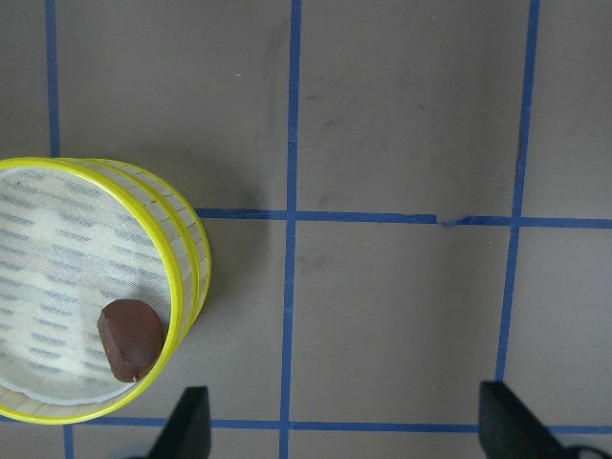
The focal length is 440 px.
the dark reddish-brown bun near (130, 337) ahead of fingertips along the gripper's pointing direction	0.190 meters.
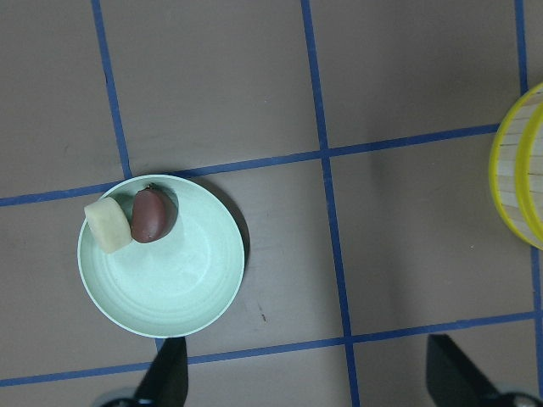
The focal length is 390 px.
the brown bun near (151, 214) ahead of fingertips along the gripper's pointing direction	0.292 meters.
